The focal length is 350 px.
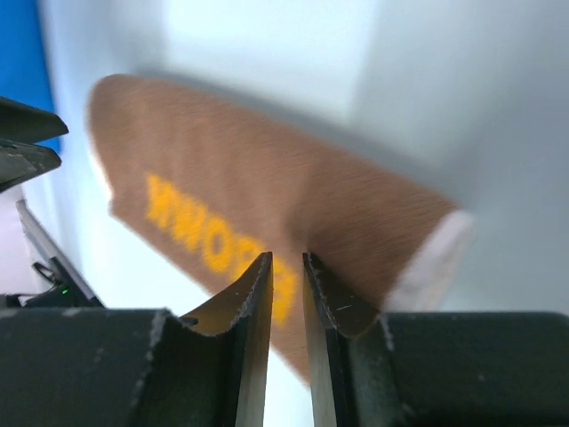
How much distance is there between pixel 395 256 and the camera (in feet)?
0.48

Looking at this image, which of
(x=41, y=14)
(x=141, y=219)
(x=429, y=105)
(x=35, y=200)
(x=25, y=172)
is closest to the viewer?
(x=429, y=105)

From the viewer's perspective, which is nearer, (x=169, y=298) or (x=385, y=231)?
(x=385, y=231)

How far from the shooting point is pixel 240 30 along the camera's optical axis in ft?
0.62

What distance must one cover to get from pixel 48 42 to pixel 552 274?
0.47m

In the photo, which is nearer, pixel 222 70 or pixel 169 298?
pixel 222 70

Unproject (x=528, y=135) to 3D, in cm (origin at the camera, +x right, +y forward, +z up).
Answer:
(7.8, 11.6, 2.4)

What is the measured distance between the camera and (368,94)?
15.0 cm

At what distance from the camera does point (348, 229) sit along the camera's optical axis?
6.31 inches

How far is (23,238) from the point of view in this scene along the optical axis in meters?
0.76

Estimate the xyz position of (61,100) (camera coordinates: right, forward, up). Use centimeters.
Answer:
(-25.2, 38.1, 11.6)

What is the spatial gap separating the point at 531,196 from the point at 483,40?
5.5cm

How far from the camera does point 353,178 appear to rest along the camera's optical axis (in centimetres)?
15.7

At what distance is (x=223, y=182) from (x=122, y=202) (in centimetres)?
12.7

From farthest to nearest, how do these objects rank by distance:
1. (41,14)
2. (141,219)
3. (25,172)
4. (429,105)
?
1. (41,14)
2. (141,219)
3. (25,172)
4. (429,105)

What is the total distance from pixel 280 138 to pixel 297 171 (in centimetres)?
2.0

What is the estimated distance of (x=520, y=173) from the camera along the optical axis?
12.1 centimetres

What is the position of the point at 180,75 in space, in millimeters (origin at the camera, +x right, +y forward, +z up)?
(-74, 234, 88)

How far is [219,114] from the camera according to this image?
20.2 cm

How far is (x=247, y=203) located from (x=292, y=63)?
3.06 inches

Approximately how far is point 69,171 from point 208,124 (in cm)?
31.7

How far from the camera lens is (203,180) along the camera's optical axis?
22.1cm

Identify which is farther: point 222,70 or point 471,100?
point 222,70
